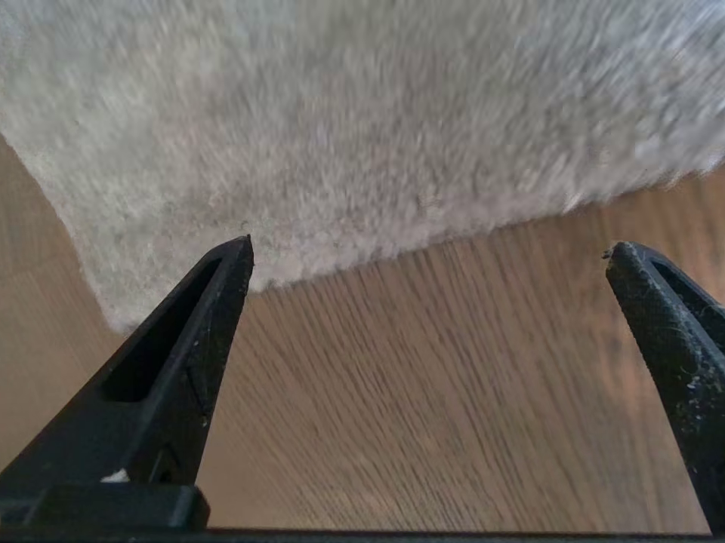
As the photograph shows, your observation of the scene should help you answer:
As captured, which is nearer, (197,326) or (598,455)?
(197,326)

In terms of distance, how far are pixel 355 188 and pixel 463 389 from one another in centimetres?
8.9

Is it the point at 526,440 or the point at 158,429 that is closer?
the point at 158,429

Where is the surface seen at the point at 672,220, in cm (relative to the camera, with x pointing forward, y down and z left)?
(13.6, -1.5, -9.1)

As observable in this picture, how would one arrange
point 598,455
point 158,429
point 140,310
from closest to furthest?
point 158,429 < point 598,455 < point 140,310

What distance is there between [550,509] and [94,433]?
185 mm

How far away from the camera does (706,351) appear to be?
0.246 feet

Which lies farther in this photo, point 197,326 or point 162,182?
point 162,182

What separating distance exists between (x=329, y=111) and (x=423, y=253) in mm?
60

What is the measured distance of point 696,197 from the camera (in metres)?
0.130

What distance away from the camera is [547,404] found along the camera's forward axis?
17.6 centimetres

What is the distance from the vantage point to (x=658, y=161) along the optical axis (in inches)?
5.13

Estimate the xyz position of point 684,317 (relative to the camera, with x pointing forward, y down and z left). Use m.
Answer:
(0.082, 0.008, -0.057)

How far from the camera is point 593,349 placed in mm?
161

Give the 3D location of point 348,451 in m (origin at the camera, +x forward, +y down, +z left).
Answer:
(0.235, 0.087, 0.006)

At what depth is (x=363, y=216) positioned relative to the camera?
18.0cm

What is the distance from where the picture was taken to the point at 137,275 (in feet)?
0.817

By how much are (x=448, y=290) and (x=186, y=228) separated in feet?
0.400

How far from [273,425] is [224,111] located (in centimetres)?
15.5

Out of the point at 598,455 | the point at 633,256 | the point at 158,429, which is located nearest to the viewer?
the point at 158,429

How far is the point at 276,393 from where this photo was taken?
0.243 metres

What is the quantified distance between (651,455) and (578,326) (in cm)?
5.5

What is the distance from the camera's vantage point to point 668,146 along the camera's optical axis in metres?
0.128
